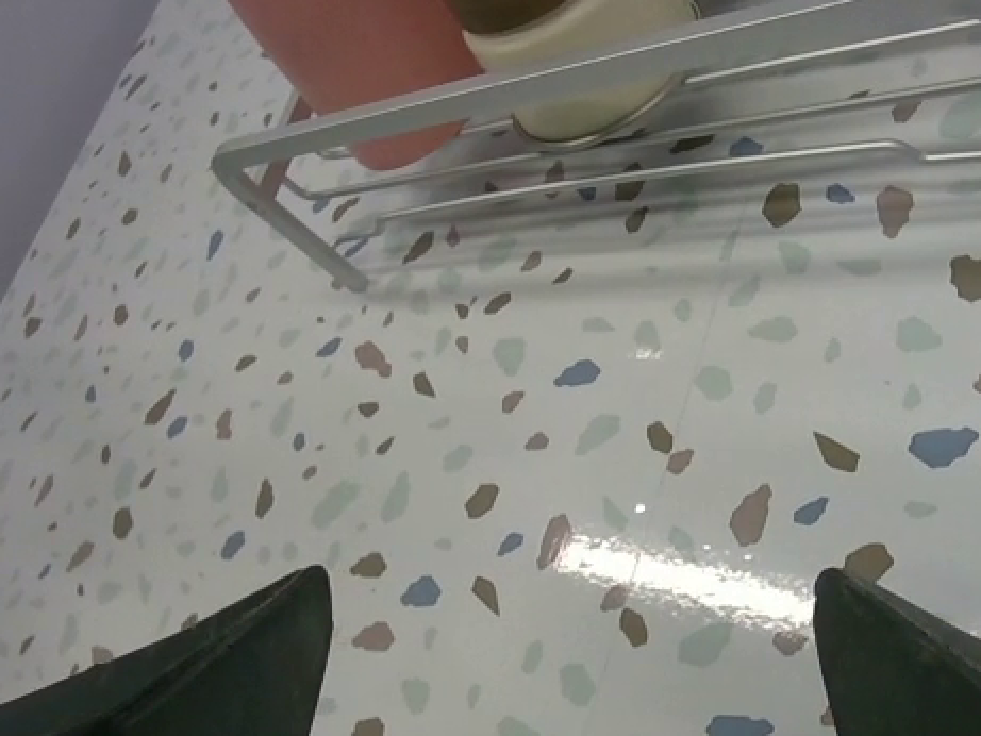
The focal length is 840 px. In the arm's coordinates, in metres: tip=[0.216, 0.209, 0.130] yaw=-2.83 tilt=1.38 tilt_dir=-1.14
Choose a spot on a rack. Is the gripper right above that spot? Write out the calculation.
Rack: at (862, 18)
Where the gripper would land: (780, 712)
Error right in the image ≈ 0.067 m
Error up in the image ≈ 0.140 m
Image right, in the arm's axes = (cos(yaw), sin(yaw)) = (cos(-2.83), sin(-2.83)) = (-0.952, -0.307)
Image up, in the arm's axes = (-sin(yaw), cos(yaw)) = (0.307, -0.952)
Move = error right · image right + error up · image up = 0.067 · (-0.952, -0.307) + 0.140 · (0.307, -0.952) = (-0.021, -0.154) m
New position = tip + move = (0.216, 0.209) + (-0.021, -0.154) = (0.195, 0.055) m
Length of the move = √((-0.021)² + (-0.154)²) = 0.155 m
Lined up (within 0.02 m)? 0.155 ≥ 0.02, so no
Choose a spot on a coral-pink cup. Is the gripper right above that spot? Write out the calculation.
Coral-pink cup: at (360, 35)
Where the gripper would land: (780, 712)
Error right in the image ≈ -0.092 m
Error up in the image ≈ 0.227 m
Image right, in the arm's axes = (cos(yaw), sin(yaw)) = (cos(-2.83), sin(-2.83)) = (-0.952, -0.307)
Image up, in the arm's axes = (-sin(yaw), cos(yaw)) = (0.307, -0.952)
Move = error right · image right + error up · image up = -0.092 · (-0.952, -0.307) + 0.227 · (0.307, -0.952) = (0.157, -0.188) m
New position = tip + move = (0.216, 0.209) + (0.157, -0.188) = (0.373, 0.021) m
Length of the move = √(0.157² + (-0.188)²) = 0.245 m
Lined up (within 0.02 m)? 0.245 ≥ 0.02, so no
